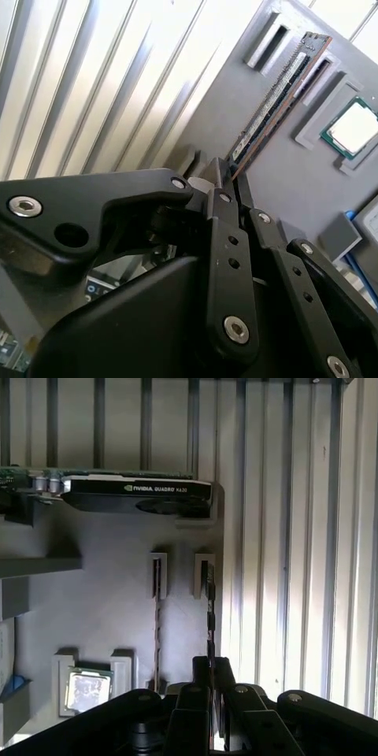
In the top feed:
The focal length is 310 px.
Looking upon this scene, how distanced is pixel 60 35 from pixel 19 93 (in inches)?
2.24

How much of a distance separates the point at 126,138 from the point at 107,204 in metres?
0.183

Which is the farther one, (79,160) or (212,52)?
(79,160)

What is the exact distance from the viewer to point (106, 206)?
82mm

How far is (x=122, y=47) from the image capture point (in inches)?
8.83

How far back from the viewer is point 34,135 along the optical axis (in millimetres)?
262

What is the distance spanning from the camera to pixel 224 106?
0.236m

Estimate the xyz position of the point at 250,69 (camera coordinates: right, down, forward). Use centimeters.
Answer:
(4.5, -8.6, 22.2)

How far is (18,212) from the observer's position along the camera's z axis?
66mm

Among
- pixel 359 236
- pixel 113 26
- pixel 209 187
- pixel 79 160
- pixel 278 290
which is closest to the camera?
pixel 278 290

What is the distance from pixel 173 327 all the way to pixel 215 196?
63mm

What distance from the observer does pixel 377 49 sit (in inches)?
8.42

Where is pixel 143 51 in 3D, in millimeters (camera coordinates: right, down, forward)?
(-33, -98, 224)

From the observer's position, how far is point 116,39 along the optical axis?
0.728 feet

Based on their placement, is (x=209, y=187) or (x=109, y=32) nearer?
(x=209, y=187)

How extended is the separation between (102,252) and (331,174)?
0.222 m

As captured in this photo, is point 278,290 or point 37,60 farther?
point 37,60

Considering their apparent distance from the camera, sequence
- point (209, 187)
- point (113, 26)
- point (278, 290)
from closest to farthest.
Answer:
point (278, 290) < point (209, 187) < point (113, 26)

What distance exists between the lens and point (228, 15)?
20.9 centimetres

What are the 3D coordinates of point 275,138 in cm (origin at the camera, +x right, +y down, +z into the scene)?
(6.9, -4.0, 24.5)

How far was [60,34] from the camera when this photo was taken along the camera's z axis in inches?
8.78

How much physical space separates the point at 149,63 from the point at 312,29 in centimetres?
11.6

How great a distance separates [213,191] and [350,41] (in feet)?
0.553
